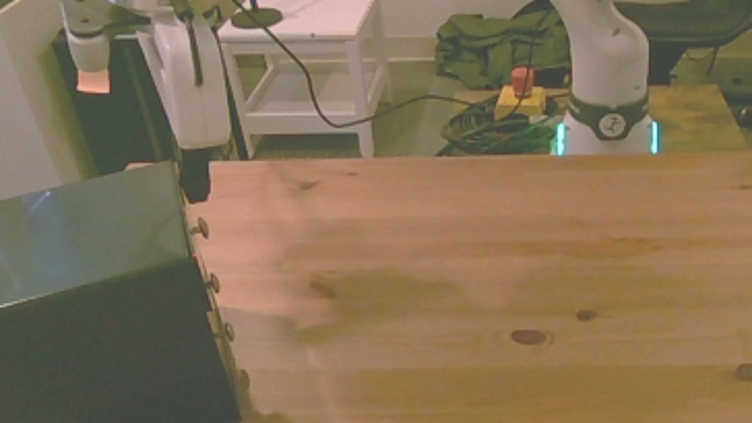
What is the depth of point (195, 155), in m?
0.639
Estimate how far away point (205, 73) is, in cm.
52.4
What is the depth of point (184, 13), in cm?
50.8
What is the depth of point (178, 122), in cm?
53.0
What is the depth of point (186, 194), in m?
0.662
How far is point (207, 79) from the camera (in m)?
0.526
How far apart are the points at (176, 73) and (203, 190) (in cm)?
17.0
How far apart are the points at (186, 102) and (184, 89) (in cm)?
0.8
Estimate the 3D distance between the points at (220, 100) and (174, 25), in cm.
5.7
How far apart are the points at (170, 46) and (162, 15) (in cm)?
4.7
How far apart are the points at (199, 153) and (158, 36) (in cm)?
13.1
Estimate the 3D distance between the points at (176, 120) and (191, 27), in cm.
6.4
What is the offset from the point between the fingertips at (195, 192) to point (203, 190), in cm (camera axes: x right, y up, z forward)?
0.9, 0.2, -0.6
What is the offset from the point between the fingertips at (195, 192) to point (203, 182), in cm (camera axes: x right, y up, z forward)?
1.1, 0.8, -1.2
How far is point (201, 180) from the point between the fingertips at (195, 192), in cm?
2.0
